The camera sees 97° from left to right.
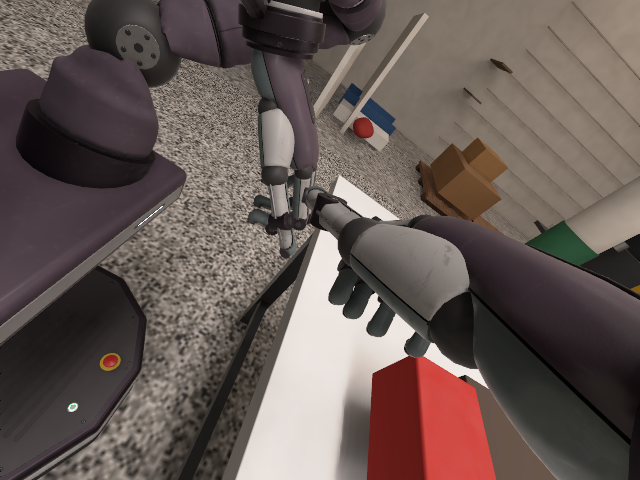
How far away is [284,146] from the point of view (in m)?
0.23

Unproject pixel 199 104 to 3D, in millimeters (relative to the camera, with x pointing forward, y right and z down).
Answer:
(2315, -982, -1104)

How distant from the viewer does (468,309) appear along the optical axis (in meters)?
0.07

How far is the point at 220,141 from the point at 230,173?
0.35 meters

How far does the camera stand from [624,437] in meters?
0.04

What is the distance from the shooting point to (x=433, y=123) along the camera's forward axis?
5713 mm

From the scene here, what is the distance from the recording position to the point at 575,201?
600.1cm

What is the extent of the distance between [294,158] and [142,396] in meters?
1.14

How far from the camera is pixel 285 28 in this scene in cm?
19.5

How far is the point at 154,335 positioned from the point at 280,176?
46.11 inches

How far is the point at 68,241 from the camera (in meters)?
0.36

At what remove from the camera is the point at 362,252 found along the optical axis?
106 mm

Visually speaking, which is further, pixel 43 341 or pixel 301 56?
pixel 43 341

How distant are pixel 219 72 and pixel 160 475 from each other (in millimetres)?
3183

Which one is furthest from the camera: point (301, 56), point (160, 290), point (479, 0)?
point (479, 0)

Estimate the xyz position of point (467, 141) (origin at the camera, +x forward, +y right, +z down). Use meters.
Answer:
(5.789, 3.005, -2.007)

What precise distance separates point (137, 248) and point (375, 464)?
1347mm

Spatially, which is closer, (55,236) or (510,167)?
(55,236)

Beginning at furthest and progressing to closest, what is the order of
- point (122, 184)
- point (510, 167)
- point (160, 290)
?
1. point (510, 167)
2. point (160, 290)
3. point (122, 184)

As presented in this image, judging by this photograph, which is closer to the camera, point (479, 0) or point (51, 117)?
point (51, 117)

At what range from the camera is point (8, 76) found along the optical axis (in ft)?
1.50

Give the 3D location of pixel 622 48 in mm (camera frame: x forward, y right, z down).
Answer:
(4532, 4825, -3055)

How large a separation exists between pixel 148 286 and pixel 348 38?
1.21 metres
